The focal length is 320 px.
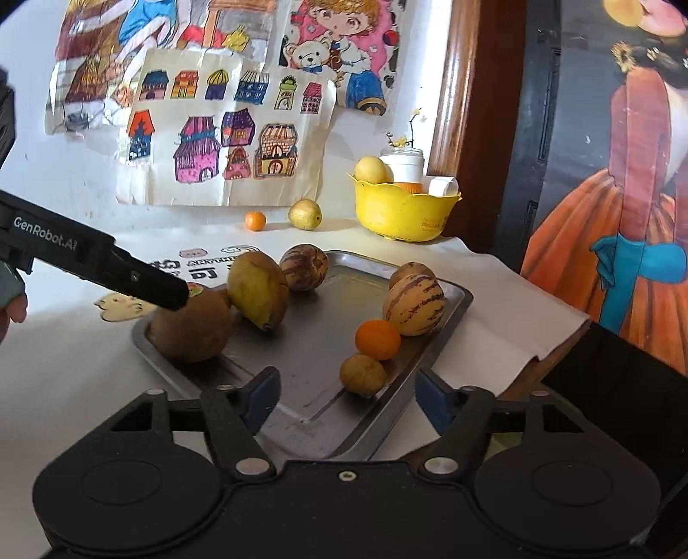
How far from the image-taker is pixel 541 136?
60.0 cm

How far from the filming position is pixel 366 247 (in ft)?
1.660

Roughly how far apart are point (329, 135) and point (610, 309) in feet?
2.372

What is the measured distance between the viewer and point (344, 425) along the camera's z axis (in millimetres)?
175

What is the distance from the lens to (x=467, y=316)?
1.050ft

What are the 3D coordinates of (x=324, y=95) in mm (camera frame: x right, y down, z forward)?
(-43, -369, 508)

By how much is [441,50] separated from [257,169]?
483 millimetres

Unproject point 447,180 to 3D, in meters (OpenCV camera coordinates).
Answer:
(0.183, -0.212, 0.544)

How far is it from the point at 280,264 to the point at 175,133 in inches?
12.28

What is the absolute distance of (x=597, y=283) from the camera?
1.886 feet

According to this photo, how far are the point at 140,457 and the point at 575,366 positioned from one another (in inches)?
29.54

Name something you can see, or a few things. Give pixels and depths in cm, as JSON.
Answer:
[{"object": "brown kiwi", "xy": [191, 329], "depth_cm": 18.3}, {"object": "yellow bowl", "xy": [401, 211], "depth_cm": 51.0}, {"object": "yellow-green fruit", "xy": [305, 214], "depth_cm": 52.4}, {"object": "green-yellow mango", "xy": [258, 290], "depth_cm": 24.4}, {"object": "grey metal tray", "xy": [318, 344], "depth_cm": 25.2}]

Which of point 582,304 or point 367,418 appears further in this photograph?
point 582,304

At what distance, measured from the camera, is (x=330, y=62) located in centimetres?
48.5

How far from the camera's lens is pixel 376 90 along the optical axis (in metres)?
0.561

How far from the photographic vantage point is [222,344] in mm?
198

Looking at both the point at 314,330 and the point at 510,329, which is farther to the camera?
the point at 510,329

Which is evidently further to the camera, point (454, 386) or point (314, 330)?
point (314, 330)
